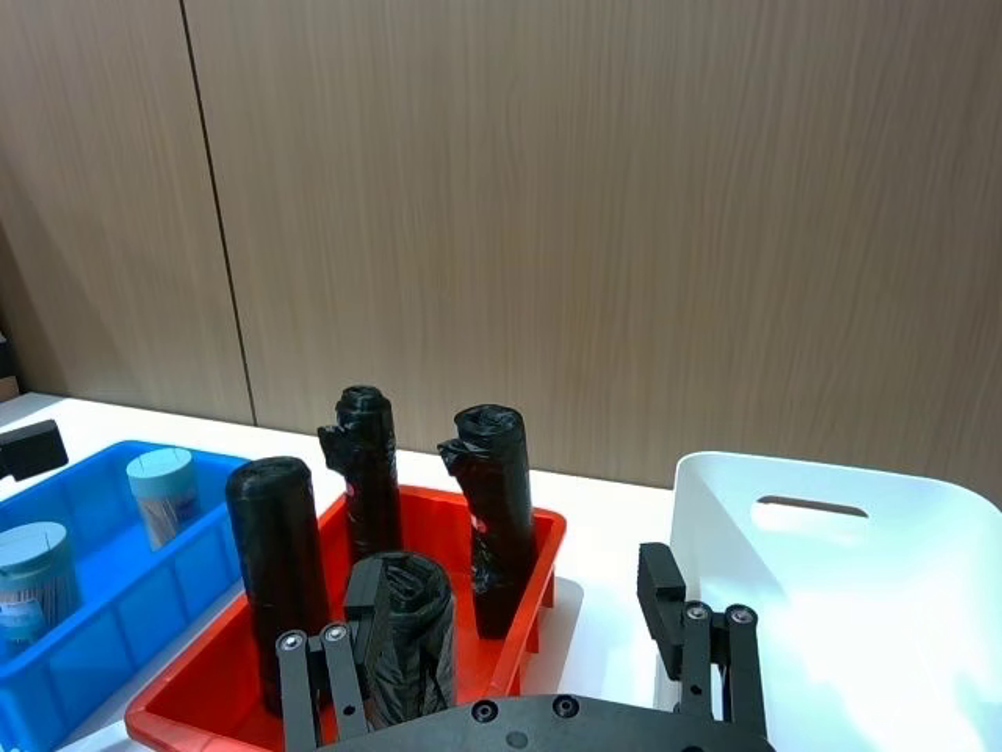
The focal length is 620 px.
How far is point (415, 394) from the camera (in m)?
0.671
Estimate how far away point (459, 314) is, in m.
0.621
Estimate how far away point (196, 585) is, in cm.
44.5
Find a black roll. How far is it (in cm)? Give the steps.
Pixel: (270, 492)
Edges: (246, 590), (323, 578)
Size in the image = √((323 - 246)² + (590 - 578)²) = 78 px
True size ≈ 4.2 cm
Depth = focal length × true size / size in the image = 620 × 4.2 / 78 = 33.4 cm
